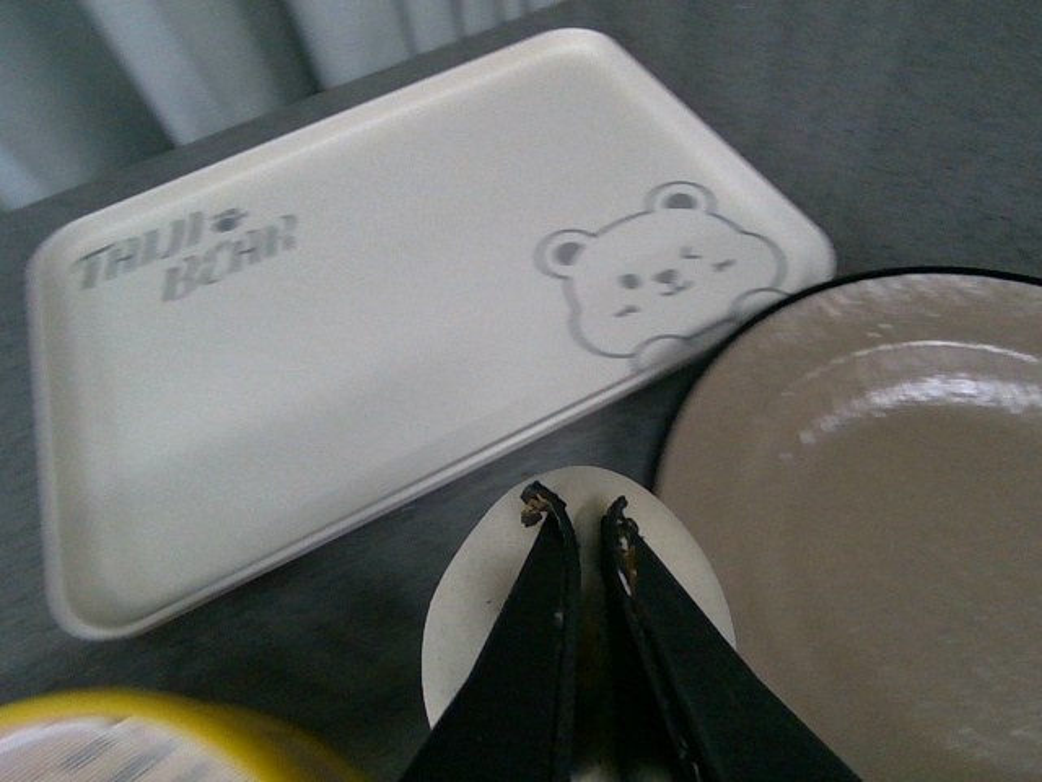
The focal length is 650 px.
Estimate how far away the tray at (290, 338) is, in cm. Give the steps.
Physical size ~ 38.4 cm
Edge pixels: (39, 460), (713, 132)
Size in the image = sqrt((713 - 39)**2 + (460 - 132)**2) = 750 px
Distance from the camera = focal length * physical size / size in the image = 650 * 38.4 / 750 = 33.3 cm
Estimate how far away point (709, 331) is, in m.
0.30
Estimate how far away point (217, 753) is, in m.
0.17
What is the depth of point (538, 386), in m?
0.30
